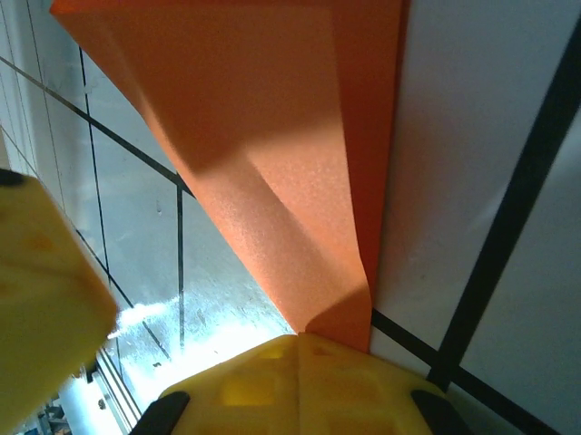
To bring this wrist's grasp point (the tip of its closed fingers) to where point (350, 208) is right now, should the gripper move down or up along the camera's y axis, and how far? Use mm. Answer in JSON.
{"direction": "up", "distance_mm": 37}

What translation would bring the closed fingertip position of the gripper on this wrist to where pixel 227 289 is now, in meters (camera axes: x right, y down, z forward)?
(-0.023, -0.012, 0.026)

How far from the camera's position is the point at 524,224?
51mm

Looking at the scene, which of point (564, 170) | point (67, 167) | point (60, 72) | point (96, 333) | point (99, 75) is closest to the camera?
point (564, 170)

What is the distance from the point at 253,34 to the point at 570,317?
0.216 ft

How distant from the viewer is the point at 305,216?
73mm

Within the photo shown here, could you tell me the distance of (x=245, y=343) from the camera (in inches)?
4.67

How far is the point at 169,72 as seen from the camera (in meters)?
0.082

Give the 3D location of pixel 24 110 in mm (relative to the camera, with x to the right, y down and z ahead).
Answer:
(-245, -103, 327)

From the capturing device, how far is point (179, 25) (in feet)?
0.237

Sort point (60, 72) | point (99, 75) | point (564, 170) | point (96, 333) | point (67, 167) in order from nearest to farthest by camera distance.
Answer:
point (564, 170) < point (96, 333) < point (99, 75) < point (60, 72) < point (67, 167)

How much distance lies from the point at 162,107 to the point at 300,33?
0.047m

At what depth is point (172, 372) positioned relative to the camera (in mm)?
182

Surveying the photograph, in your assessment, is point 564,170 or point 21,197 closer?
point 564,170

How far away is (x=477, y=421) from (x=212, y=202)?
2.99 inches

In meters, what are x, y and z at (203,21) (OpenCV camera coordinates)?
(-0.017, -0.038, 0.068)

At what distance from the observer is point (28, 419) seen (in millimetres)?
64

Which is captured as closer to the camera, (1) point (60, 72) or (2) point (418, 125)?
(2) point (418, 125)

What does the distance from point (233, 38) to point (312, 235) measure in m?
0.040

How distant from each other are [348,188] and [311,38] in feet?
0.083

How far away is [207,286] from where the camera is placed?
0.130 m

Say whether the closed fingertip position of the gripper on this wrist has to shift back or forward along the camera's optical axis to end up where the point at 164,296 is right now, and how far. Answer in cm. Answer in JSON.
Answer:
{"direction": "forward", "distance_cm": 7.2}

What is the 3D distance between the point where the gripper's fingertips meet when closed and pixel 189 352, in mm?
84

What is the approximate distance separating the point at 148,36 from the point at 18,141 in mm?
423

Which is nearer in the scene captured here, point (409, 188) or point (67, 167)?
point (409, 188)

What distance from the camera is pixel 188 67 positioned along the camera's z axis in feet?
0.252

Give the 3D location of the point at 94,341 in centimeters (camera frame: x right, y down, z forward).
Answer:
(-3.6, 2.2, 6.6)
